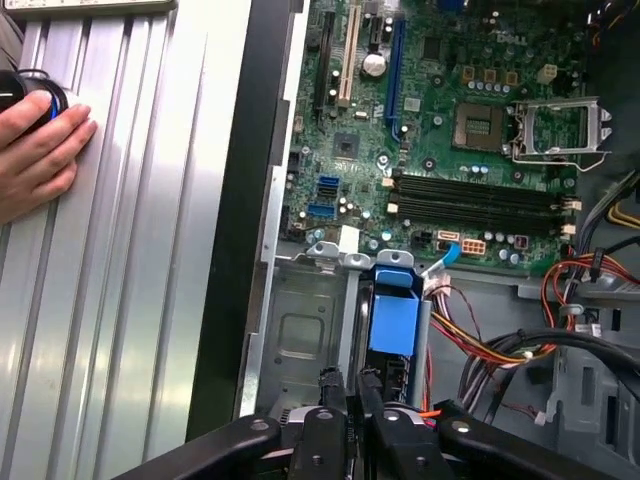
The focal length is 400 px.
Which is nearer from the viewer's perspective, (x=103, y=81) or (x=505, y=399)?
(x=505, y=399)

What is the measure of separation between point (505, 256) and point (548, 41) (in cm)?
19.9

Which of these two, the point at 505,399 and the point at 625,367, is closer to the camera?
the point at 625,367

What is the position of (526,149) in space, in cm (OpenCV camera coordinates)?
(17.4, -8.0, 33.1)

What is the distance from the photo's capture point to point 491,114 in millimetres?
339

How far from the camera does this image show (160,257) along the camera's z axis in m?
0.351

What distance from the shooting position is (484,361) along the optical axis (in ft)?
0.929

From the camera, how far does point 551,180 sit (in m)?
0.335

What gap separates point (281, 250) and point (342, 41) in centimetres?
19.1

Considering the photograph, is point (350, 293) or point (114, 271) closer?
point (350, 293)

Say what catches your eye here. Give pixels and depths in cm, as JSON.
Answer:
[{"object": "disk", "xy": [392, 320], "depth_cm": 18.7}]

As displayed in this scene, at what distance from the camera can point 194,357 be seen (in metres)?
0.342

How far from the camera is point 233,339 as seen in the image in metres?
0.170

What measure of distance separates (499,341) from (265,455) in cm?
23.8

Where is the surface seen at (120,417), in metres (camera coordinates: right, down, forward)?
(-0.172, 0.148, 0.337)

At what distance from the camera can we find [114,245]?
35.2cm

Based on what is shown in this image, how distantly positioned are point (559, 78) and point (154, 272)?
1.297ft

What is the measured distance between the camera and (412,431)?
9.8 centimetres
